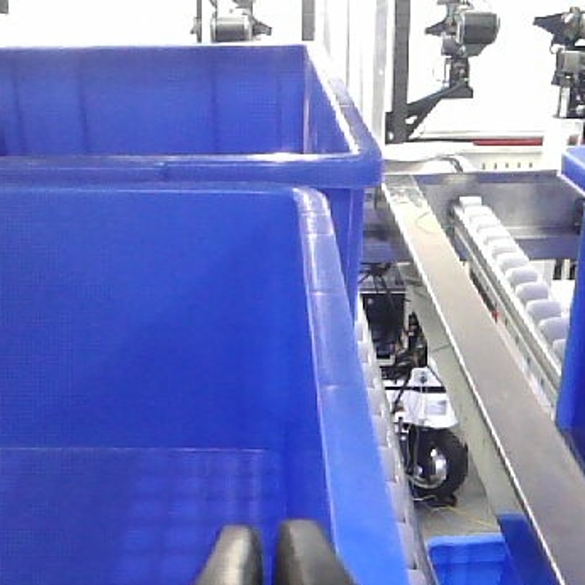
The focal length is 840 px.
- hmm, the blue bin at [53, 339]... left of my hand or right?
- I'm going with left.
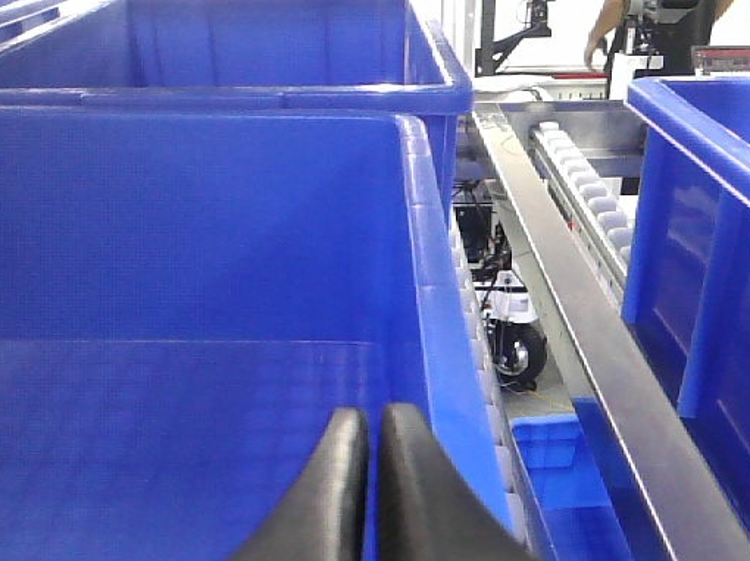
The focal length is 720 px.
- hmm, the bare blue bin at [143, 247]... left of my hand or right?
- I'm going with left.
